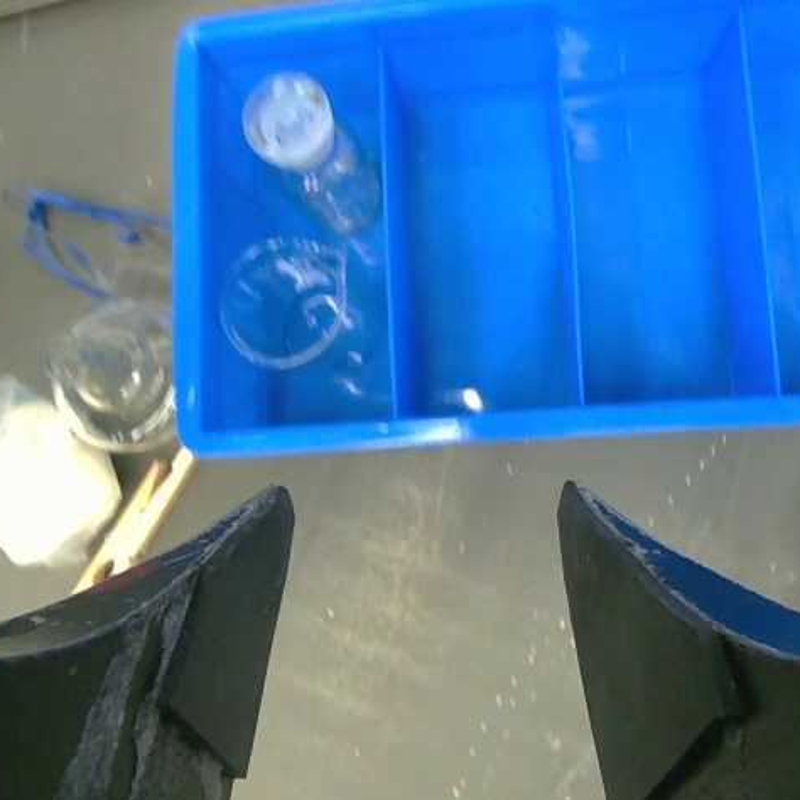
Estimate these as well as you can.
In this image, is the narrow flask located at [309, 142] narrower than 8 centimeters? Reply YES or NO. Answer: YES
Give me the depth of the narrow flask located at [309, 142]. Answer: 28.0 centimeters
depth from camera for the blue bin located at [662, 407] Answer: 25.9 centimeters
